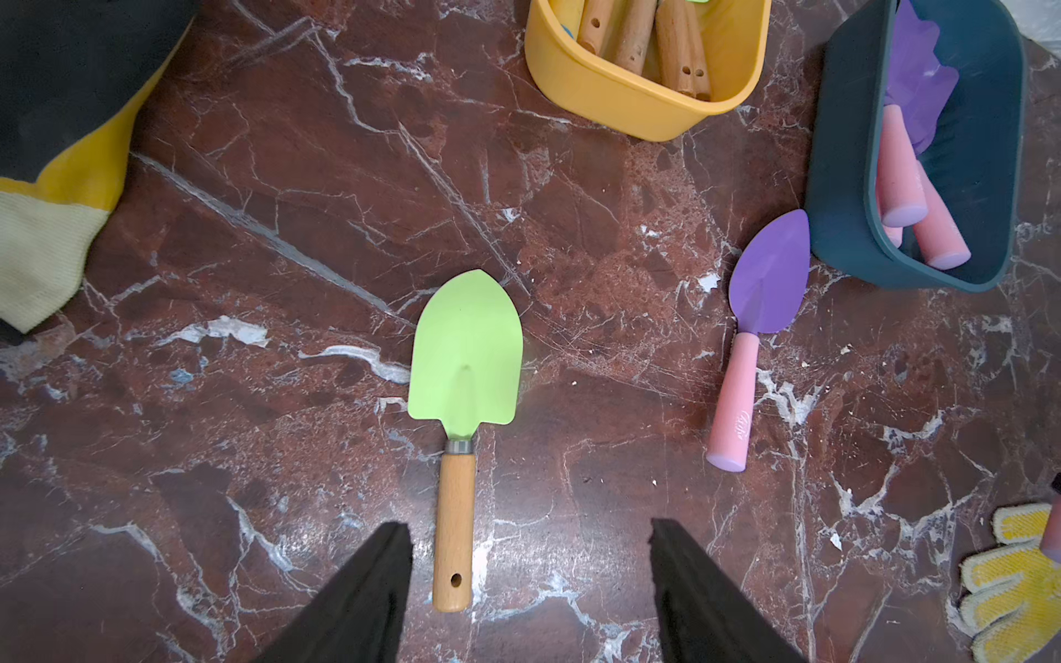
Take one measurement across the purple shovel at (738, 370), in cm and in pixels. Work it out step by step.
Physical size ≈ 21.1 cm
Edge pixels: (708, 460), (793, 210)
Apparent size = √((793 − 708)² + (460 − 210)²) = 264 px
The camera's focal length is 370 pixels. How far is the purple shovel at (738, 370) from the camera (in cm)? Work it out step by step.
Distance from the camera = focal length × physical size / apparent size = 370 × 21.1 / 264 = 29.6 cm
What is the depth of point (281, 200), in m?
0.231
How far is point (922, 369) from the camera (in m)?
0.370
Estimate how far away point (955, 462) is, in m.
0.376
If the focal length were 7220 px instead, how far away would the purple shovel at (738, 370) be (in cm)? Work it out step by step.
Distance from the camera = focal length × physical size / apparent size = 7220 × 21.1 / 264 = 577.1 cm
